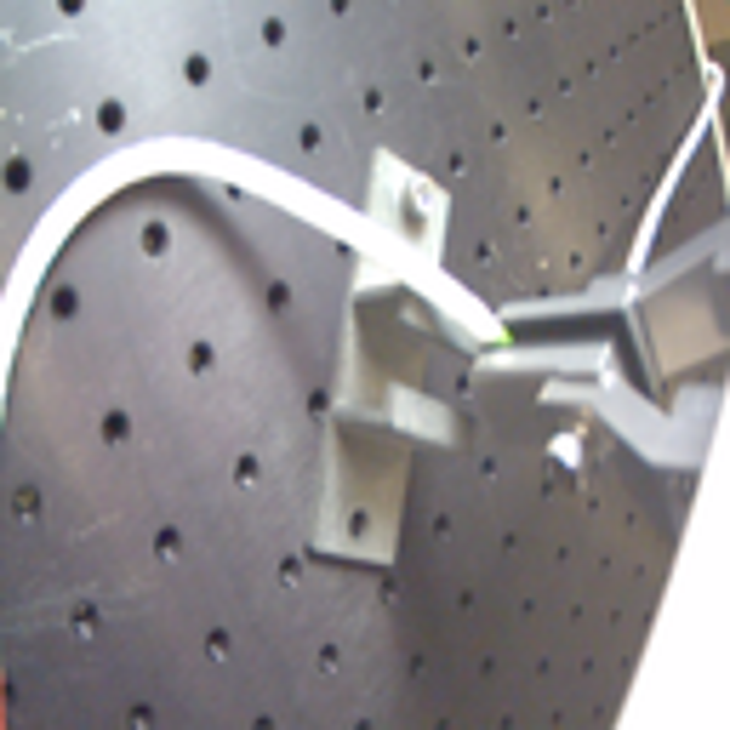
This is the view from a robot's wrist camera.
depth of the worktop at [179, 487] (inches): 5
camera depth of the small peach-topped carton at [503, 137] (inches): No small peach-topped carton visible
